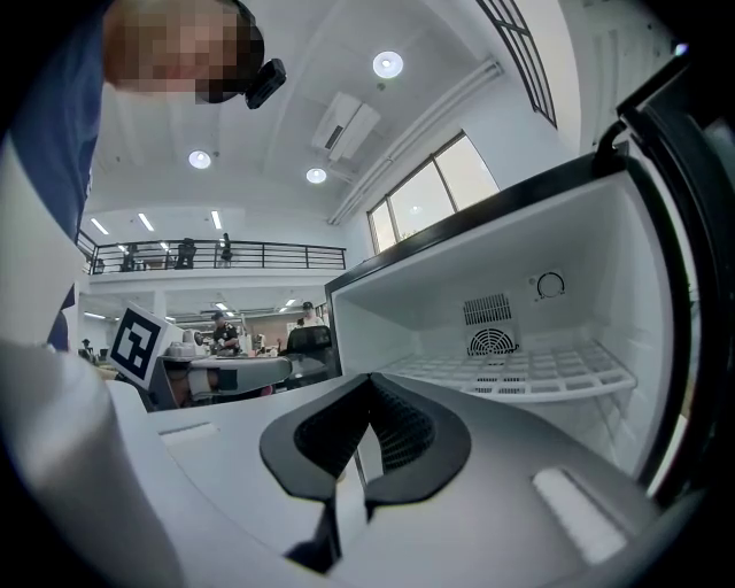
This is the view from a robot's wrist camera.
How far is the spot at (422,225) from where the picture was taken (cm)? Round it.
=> 351 cm
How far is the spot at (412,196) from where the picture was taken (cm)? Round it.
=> 362 cm
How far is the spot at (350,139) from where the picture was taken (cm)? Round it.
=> 292 cm
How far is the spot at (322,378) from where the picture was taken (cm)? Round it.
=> 117 cm
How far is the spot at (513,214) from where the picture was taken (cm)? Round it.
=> 10 cm
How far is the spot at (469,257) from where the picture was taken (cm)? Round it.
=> 17 cm
